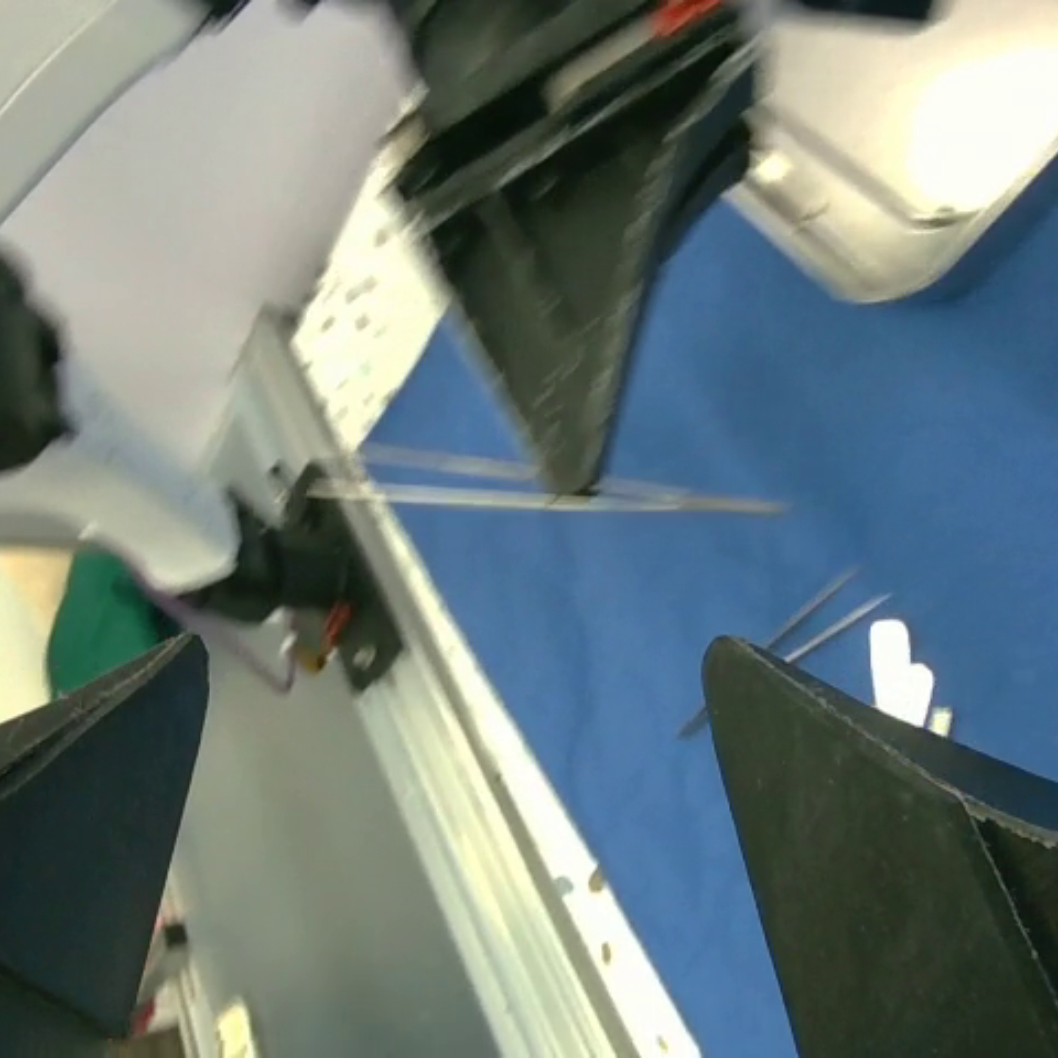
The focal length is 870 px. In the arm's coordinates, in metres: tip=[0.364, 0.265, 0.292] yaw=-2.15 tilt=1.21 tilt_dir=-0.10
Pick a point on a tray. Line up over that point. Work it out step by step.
Tray: at (904, 137)
Going straight down, the gripper lands at: (1013, 639)
Offset right in the image ≈ -0.028 m
Offset up in the image ≈ 0.211 m
Image right, in the arm's axes = (cos(yaw), sin(yaw)) = (cos(-2.15), sin(-2.15)) = (-0.547, -0.837)
Image up, in the arm's axes = (-sin(yaw), cos(yaw)) = (0.837, -0.547)
Move = offset right × image right + offset up × image up = -0.028 × (-0.547, -0.837) + 0.211 × (0.837, -0.547) = (0.192, -0.092) m
Goal = tip + move = (0.364, 0.265) + (0.192, -0.092) = (0.556, 0.173) m
Length of the move = √(0.192² + (-0.092)²) = 0.213 m
Lined up before moving (within 0.02 m)? 0.213 ≥ 0.02, so no
